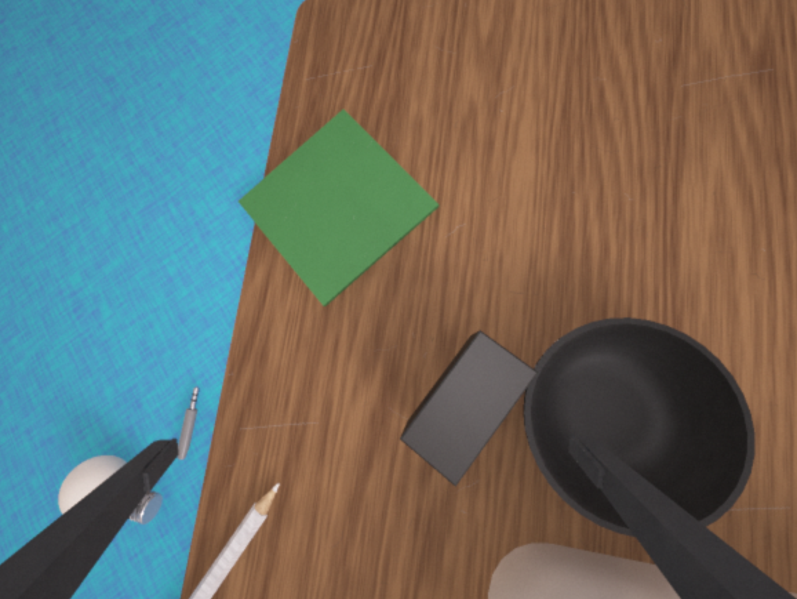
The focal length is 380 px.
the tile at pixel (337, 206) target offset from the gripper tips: 2.4 centimeters to the left, 6.2 centimeters up, 16.8 centimeters forward.
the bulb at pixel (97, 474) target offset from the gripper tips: 16.0 centimeters to the left, 9.0 centimeters down, 10.4 centimeters forward.
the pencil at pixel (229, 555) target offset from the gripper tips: 8.3 centimeters to the left, 13.4 centimeters down, 9.2 centimeters forward.
